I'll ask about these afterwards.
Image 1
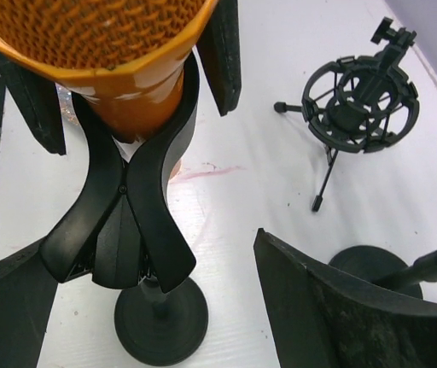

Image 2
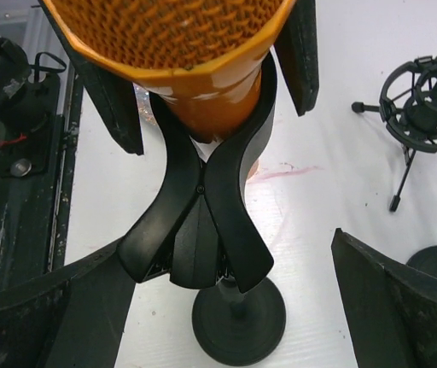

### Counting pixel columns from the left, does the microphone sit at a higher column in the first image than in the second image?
no

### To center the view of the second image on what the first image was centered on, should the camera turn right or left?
right

